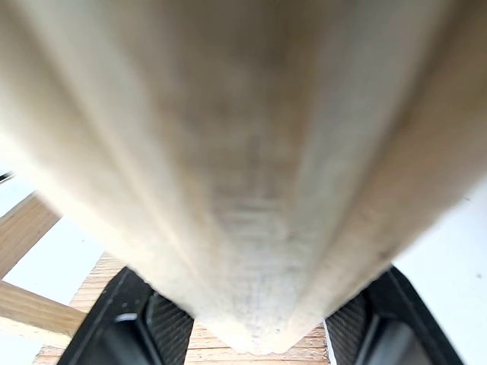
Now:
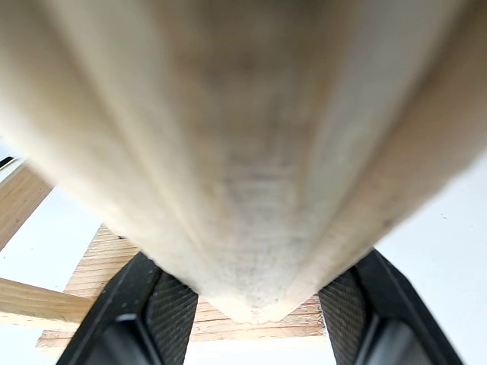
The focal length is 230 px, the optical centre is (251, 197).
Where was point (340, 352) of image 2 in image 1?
on the gripper
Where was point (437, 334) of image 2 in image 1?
on the gripper
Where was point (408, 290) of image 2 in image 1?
on the gripper
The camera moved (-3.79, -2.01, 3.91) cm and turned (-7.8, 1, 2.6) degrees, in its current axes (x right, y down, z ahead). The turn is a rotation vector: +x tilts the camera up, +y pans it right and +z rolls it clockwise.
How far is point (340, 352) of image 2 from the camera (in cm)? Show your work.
Same point in image 1: it moves with the camera, so can't triangulate
Depth ≈ 7.0 cm
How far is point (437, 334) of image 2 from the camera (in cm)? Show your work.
Same point in image 1: it moves with the camera, so can't triangulate
Depth ≈ 5.2 cm
